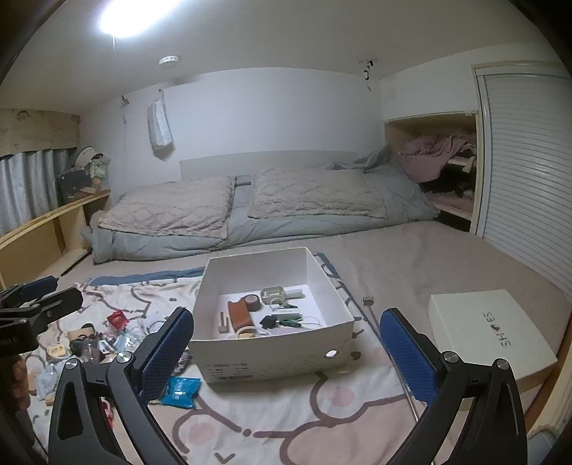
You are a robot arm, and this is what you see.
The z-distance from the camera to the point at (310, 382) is 32.0 cm.
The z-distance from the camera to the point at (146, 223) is 87.1 cm.
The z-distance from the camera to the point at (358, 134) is 131.4 cm.
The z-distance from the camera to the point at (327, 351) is 32.4 cm.
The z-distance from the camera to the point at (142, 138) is 104.3 cm.
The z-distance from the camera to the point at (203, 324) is 39.0 cm.
